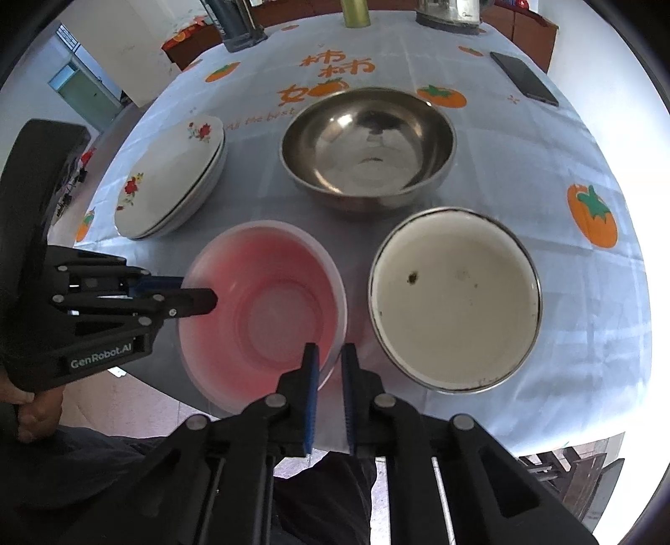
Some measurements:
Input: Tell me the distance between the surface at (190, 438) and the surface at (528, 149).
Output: 13.8 inches
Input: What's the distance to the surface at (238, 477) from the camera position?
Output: 1.8 inches
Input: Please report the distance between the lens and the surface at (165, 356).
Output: 8.3 inches
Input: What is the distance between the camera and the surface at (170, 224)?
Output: 8.4 inches
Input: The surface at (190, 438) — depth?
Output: 2.3 inches
